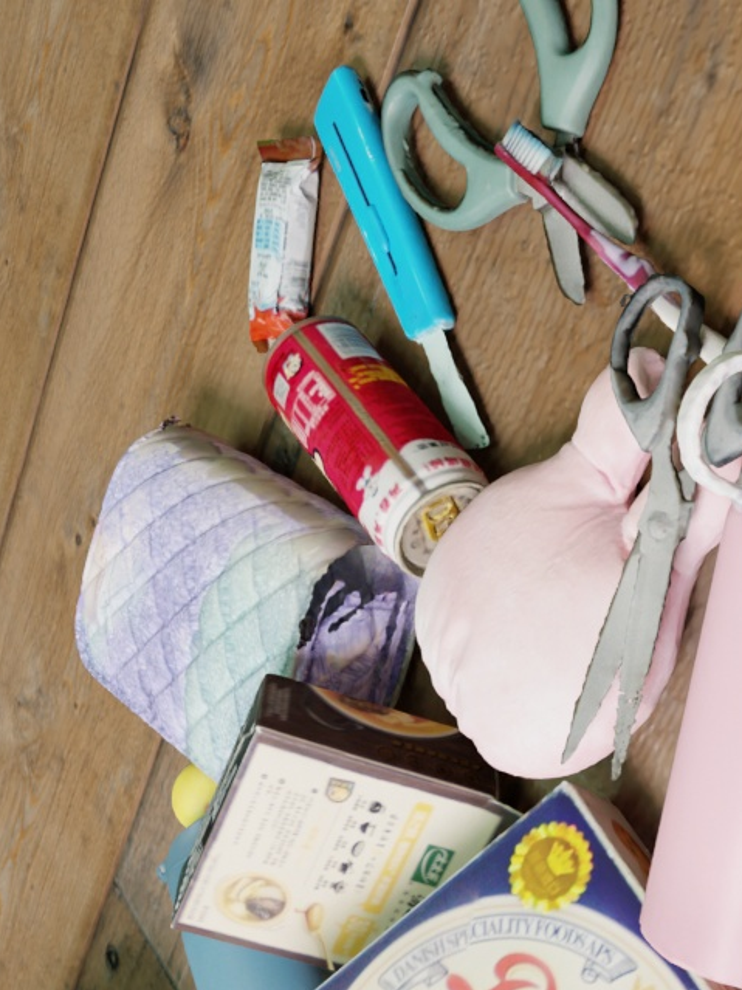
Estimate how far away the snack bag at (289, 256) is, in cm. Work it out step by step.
Edge pixels: (279, 139), (264, 351)
True size ≈ 10.4 cm
Size in pixels = √((279 − 264)² + (351 − 139)²) = 213 px
Focal length ≈ 1420 px
Depth = focal length × true size / size in pixels = 1420 × 10.4 / 213 = 69.3 cm
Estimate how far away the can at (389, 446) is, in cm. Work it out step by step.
Edge pixels: (281, 332), (448, 528)
True size ≈ 11.2 cm
Size in pixels = √((448 − 281)² + (528 − 332)²) = 257 px
Depth = focal length × true size / size in pixels = 1420 × 11.2 / 257 = 61.9 cm
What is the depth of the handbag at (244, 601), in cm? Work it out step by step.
Edge pixels: (113, 470), (394, 703)
True size ≈ 17.6 cm
Size in pixels = √((394 − 113)² + (703 − 470)²) = 365 px
Depth = focal length × true size / size in pixels = 1420 × 17.6 / 365 = 68.5 cm
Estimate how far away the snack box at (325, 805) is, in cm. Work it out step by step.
Edge pixels: (236, 745), (509, 825)
True size ≈ 12.0 cm
Size in pixels = √((509 − 236)² + (825 − 745)²) = 284 px
Depth = focal length × true size / size in pixels = 1420 × 12.0 / 284 = 60.0 cm
